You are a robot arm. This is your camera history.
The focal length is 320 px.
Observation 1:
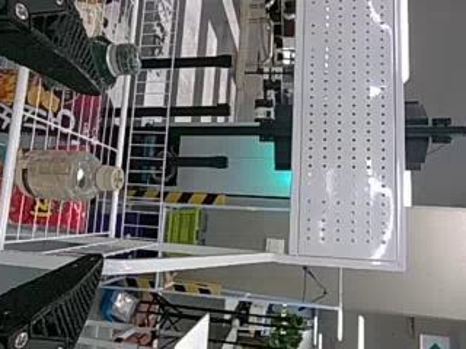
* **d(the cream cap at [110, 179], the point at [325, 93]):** 40.8 centimetres
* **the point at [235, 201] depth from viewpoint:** 229.0 centimetres
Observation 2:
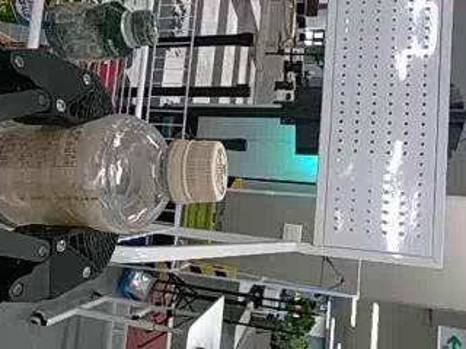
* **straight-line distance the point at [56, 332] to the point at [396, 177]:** 180.7 centimetres
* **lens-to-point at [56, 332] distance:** 160.9 centimetres
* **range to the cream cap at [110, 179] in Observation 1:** 37.7 centimetres
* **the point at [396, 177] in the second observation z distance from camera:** 50.0 centimetres
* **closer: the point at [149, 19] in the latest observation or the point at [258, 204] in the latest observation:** the point at [149, 19] in the latest observation
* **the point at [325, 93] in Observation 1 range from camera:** 58.2 centimetres
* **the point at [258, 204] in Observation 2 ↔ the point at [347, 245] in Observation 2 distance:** 172.1 centimetres
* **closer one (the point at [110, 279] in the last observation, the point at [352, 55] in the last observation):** the point at [352, 55] in the last observation
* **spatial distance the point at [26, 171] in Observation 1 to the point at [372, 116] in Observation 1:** 54.4 centimetres
